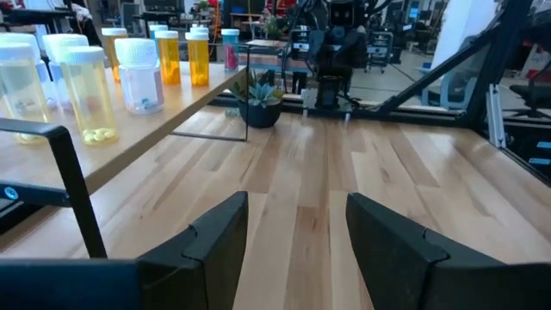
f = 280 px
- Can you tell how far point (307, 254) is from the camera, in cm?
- Roughly 30.4 centimeters from the viewpoint.
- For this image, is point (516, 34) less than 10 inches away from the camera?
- no
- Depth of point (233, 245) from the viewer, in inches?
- Maybe 3.1 inches.
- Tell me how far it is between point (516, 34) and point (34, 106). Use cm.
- Just about 81.5 centimeters.
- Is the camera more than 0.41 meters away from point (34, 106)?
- no
